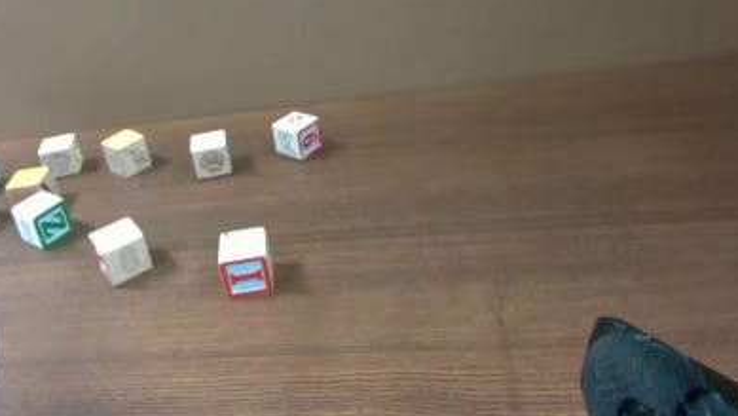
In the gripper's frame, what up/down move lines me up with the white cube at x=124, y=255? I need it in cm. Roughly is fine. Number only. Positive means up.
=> -18
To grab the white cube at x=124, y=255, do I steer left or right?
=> left
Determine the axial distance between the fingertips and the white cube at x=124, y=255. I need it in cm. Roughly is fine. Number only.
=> 26
